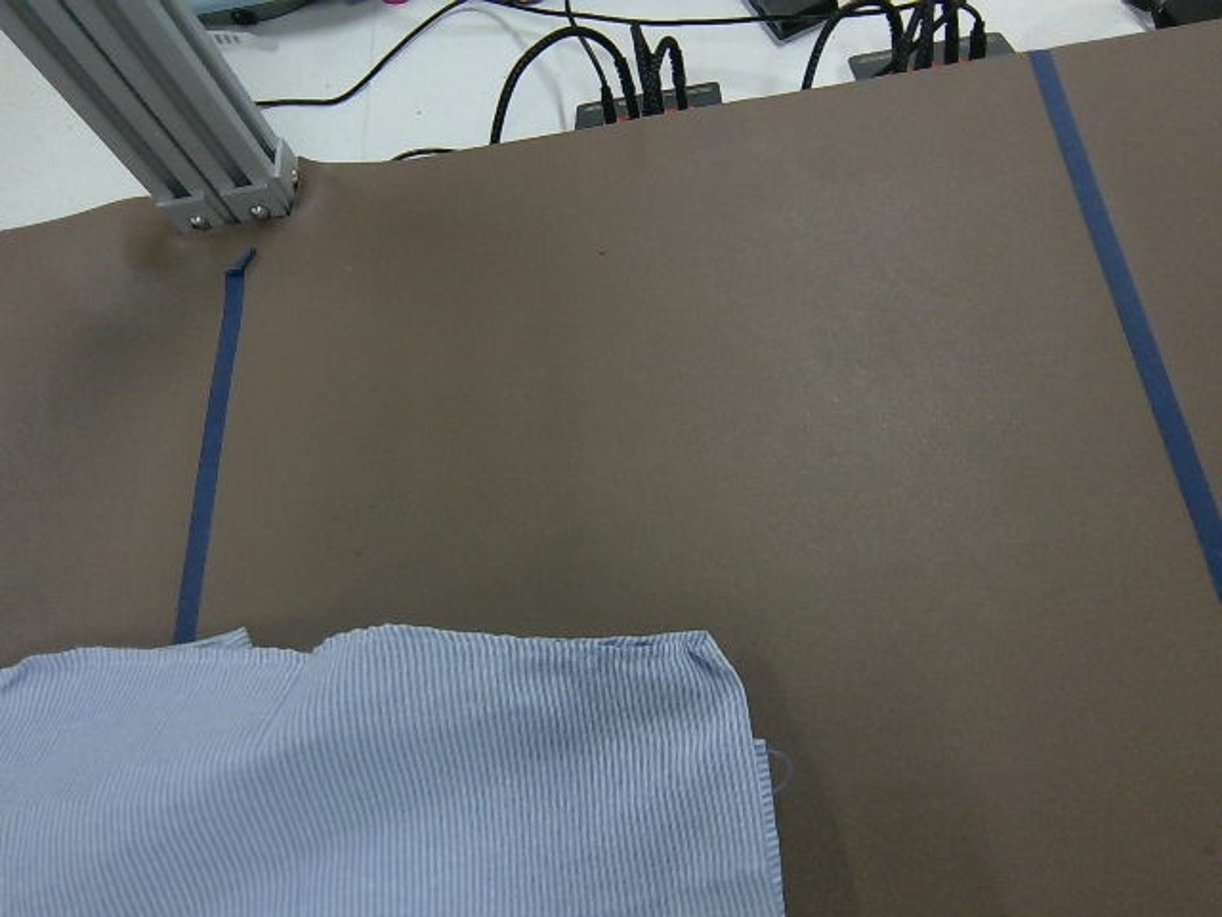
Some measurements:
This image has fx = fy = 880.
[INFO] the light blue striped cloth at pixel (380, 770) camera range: 33 cm.
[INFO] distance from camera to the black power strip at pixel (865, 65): 56 cm.
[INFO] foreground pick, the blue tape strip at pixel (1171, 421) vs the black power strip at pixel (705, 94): The blue tape strip.
